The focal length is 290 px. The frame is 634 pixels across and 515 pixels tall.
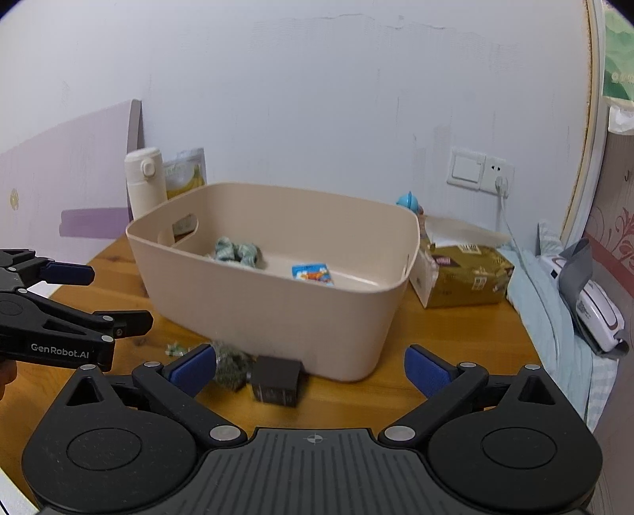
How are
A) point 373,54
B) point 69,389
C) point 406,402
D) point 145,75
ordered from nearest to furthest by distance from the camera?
point 69,389, point 406,402, point 373,54, point 145,75

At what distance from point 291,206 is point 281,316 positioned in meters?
0.21

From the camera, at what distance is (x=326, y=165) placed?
0.63m

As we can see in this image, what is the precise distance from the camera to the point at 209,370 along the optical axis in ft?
0.38

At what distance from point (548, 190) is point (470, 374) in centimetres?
76.7

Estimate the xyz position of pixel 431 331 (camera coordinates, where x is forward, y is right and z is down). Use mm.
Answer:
(329, 140, 62)

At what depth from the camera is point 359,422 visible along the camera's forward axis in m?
0.23

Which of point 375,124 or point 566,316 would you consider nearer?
point 566,316

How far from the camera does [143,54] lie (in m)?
0.50

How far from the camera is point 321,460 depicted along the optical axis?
1.95 inches

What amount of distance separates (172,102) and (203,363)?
73.5 centimetres

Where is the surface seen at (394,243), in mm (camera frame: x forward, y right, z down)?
(355, 100, -43)

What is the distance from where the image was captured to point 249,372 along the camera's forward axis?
0.24 meters

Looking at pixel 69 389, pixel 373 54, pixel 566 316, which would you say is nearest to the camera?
pixel 69 389

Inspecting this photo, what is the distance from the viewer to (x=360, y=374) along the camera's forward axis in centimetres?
25.3

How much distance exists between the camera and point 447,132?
0.55 meters

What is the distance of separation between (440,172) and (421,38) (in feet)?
1.03

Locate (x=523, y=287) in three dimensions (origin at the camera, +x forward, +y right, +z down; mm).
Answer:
(390, 336, 13)

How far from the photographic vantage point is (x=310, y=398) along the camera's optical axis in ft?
0.83

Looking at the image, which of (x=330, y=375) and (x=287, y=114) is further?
(x=287, y=114)

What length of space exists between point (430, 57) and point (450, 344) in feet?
1.87

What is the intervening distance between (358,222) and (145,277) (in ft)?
0.86
